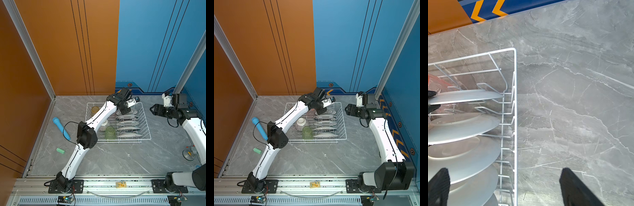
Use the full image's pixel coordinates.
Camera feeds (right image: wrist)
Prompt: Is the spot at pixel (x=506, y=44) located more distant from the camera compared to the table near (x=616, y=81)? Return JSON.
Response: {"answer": true}

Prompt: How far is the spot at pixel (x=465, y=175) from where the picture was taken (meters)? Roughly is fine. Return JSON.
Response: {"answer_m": 0.20}

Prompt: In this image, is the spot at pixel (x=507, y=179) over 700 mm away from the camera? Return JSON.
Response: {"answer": false}

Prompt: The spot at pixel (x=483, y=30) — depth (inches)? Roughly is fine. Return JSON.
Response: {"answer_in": 17}

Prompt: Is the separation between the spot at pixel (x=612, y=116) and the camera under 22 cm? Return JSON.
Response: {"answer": false}

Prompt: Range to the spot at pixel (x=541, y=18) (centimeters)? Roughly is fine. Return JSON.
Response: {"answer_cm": 41}

